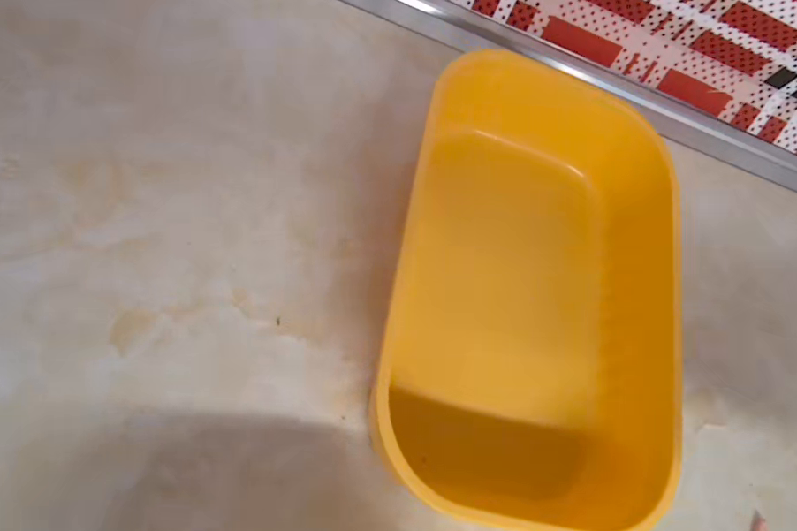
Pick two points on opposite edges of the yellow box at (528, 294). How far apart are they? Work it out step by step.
Actual size ≈ 16.5 cm
Opposite edges: (397, 269), (679, 324)
Size in pixels = √((679 − 397)² + (324 − 269)²) = 287 px
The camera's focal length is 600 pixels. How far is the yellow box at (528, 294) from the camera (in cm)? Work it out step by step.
Distance = focal length × actual size ÷ size in pixels = 600 × 16.5 ÷ 287 = 34.5 cm
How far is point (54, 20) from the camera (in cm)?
33.0
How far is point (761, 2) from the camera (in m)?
0.445
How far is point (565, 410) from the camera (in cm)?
36.4
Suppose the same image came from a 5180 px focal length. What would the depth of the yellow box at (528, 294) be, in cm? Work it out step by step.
Distance = focal length × actual size ÷ size in pixels = 5180 × 16.5 ÷ 287 = 297.8 cm
